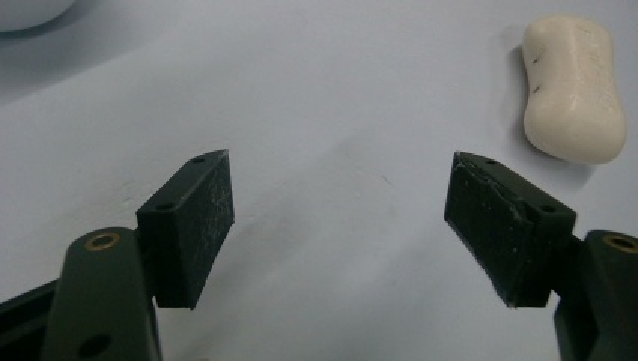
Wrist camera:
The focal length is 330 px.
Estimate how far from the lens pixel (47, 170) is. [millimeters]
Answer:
That's 131 mm.
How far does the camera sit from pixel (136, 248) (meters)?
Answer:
Looks like 0.067 m.
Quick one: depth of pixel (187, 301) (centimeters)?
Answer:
It's about 7.6 cm away.
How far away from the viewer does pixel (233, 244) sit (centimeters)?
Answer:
Somewhere near 13.5 cm.
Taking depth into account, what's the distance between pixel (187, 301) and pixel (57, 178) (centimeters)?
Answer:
9.7 cm or so.
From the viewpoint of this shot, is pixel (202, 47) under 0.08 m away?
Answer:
no
